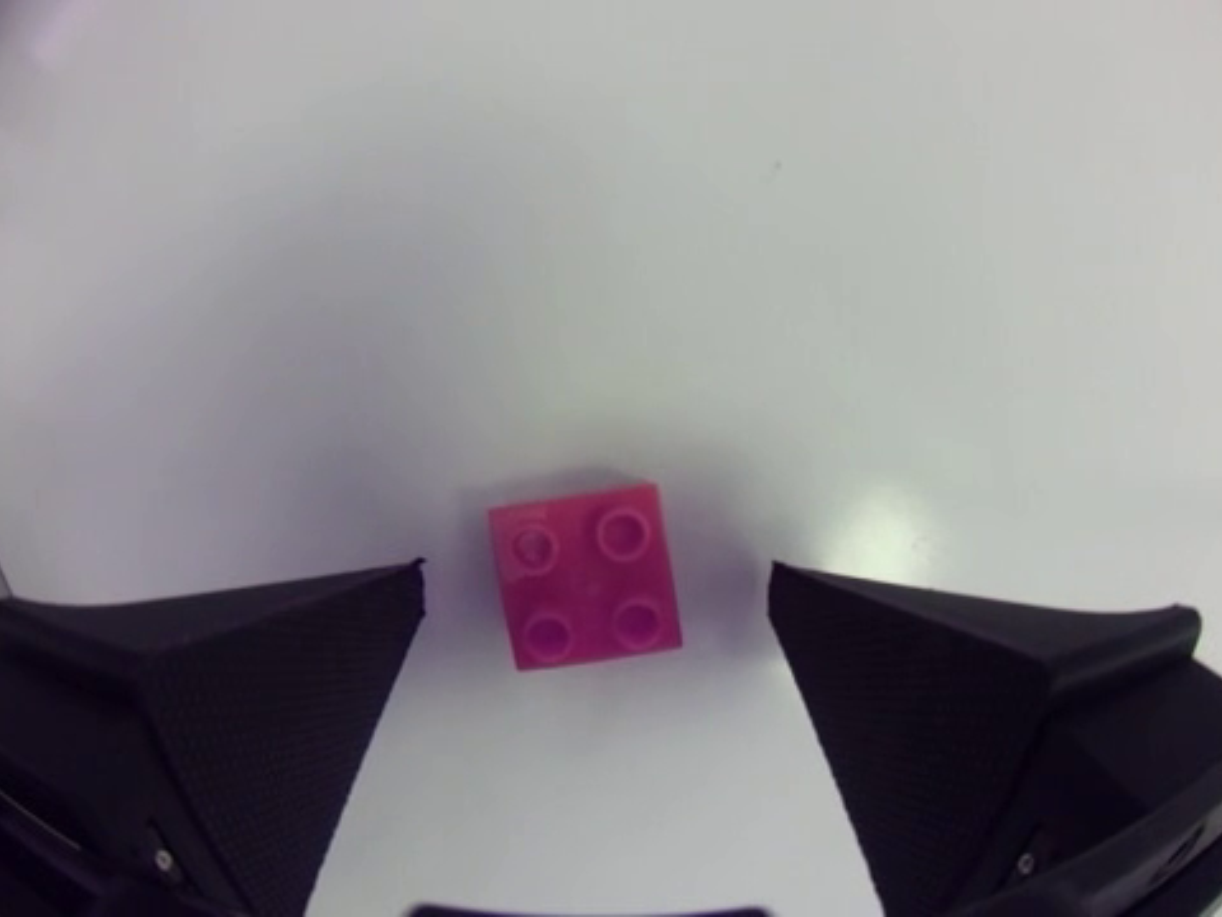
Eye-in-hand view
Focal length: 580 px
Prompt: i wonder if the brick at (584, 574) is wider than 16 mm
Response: Yes.

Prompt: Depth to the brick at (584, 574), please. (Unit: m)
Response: Approximately 0.106 m.

